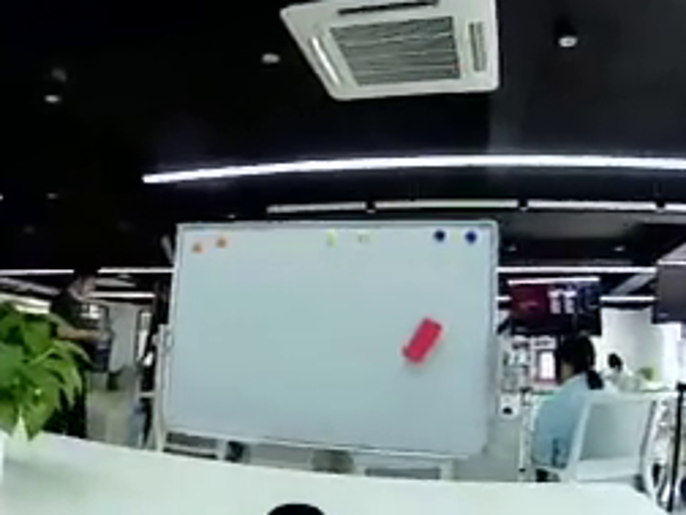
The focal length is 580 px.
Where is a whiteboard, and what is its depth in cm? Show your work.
Pixel: (295, 317)
Edge pixels: (329, 224), (329, 445)
Apparent size = 445 − 224 = 221 px
Real size ≈ 58.3 cm
Distance from the camera = focal length × real size / apparent size = 580 × 58.3 / 221 = 153.0 cm
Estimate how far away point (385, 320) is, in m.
1.439
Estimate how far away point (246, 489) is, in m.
0.975
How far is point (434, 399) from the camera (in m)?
1.368
